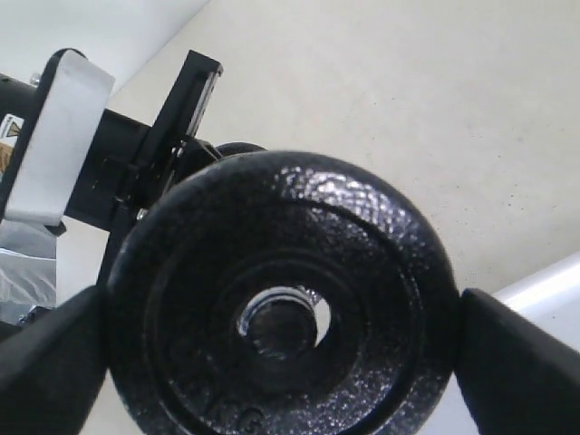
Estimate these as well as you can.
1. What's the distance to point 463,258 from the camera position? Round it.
31 centimeters
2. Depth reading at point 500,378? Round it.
9 centimeters
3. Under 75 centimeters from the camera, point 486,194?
yes
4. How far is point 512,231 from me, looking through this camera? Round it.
30 centimeters
